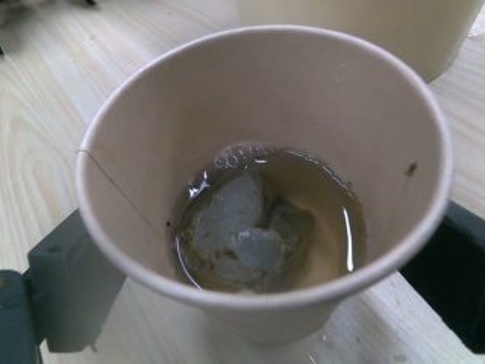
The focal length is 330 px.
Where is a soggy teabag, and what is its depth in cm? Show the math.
Location: (244, 229)
Edges: (192, 203), (302, 258)
Size in pixels = sqrt((302 - 192)^2 + (258 - 203)^2) = 123 px
True size: about 3.4 cm
Distance = focal length * true size / size in pixels = 330 * 3.4 / 123 = 9.1 cm
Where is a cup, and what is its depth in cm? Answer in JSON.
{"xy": [299, 87], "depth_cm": 8.7}
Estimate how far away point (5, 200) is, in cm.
17.6
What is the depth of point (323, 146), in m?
0.10
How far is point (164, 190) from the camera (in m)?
0.09
